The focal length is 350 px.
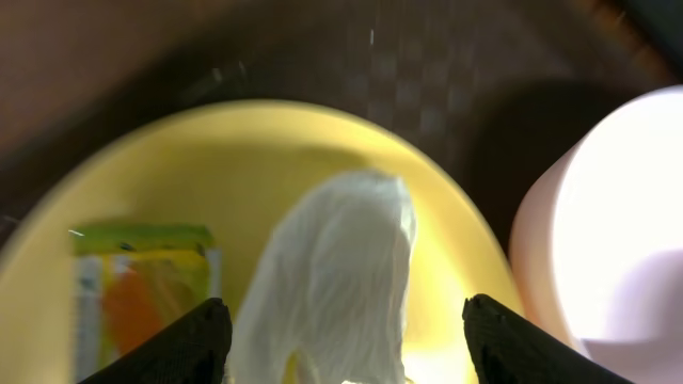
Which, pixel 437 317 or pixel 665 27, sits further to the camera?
pixel 665 27

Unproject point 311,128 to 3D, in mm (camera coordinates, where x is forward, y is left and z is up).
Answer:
(137, 13, 25)

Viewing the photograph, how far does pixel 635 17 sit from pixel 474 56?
8.7cm

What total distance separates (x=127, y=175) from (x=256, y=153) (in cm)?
4.9

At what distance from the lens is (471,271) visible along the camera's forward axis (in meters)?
0.136

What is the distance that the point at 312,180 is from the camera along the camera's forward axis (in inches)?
5.80

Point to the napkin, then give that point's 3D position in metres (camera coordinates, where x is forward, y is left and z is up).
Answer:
(342, 256), at (0.115, 0.001, -0.021)

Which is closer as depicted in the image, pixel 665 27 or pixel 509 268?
pixel 509 268

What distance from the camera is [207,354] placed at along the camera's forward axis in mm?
81

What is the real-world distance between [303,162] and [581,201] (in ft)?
0.389

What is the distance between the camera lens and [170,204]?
0.139 meters

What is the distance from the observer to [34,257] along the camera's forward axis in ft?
0.396

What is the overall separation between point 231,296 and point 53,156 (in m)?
0.097

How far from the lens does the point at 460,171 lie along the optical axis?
0.160m

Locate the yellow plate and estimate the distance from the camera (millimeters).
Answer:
(215, 150), 139 millimeters

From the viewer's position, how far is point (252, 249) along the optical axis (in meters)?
0.142

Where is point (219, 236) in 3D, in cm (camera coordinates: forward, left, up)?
(14.0, 5.1, -1.8)

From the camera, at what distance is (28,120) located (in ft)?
0.486

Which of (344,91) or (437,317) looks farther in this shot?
(344,91)
